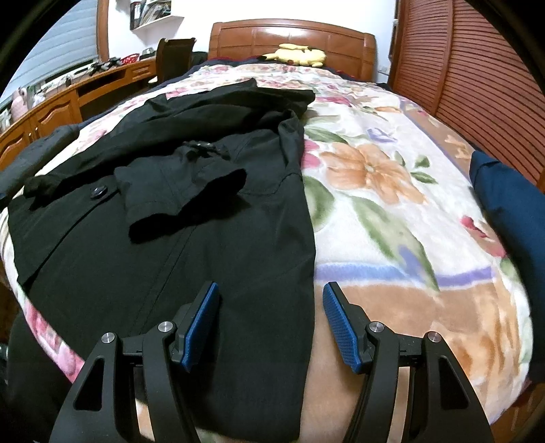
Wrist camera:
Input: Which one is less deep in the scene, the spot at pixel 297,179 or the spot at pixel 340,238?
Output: the spot at pixel 340,238
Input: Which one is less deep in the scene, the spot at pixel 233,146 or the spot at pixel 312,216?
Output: the spot at pixel 312,216
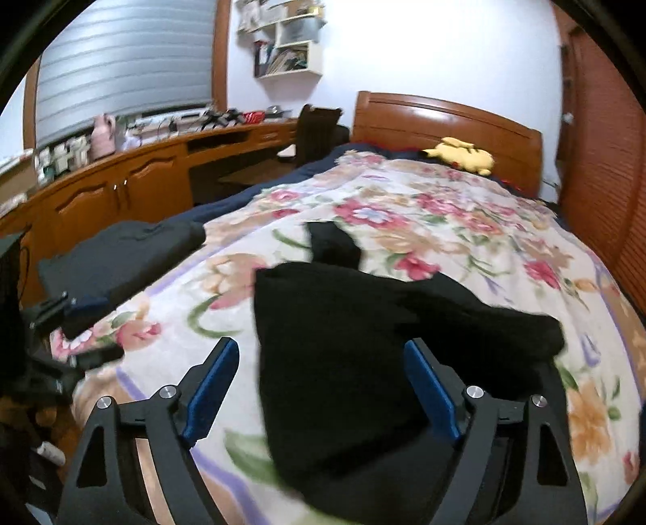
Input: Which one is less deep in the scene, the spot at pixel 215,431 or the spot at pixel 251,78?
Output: the spot at pixel 215,431
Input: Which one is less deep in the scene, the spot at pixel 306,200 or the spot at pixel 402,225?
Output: the spot at pixel 402,225
